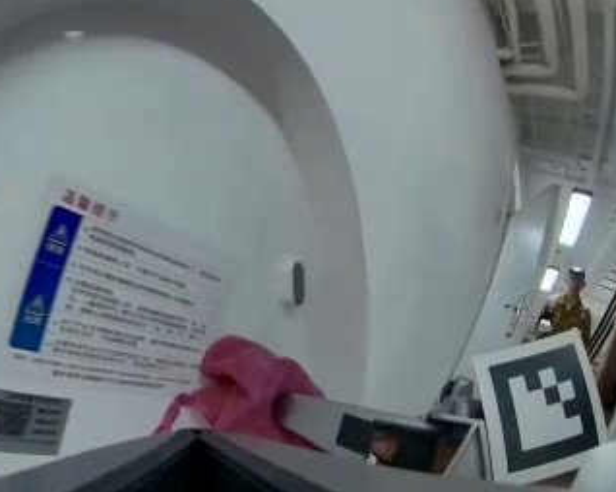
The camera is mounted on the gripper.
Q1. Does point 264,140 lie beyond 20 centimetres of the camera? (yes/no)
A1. Yes

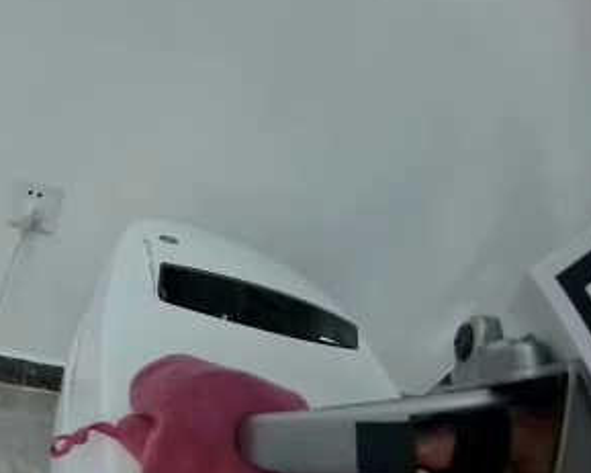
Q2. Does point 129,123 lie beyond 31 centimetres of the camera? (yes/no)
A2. Yes

